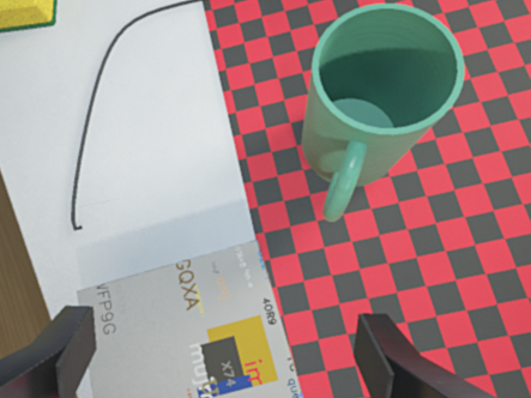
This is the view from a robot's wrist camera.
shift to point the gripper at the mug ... right by 0.102 m, up by 0.054 m
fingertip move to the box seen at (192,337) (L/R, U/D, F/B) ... left by 0.022 m, down by 0.096 m, forward by 0.123 m
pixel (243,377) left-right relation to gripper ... right
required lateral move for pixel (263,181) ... right
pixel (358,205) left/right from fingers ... right by 0.093 m
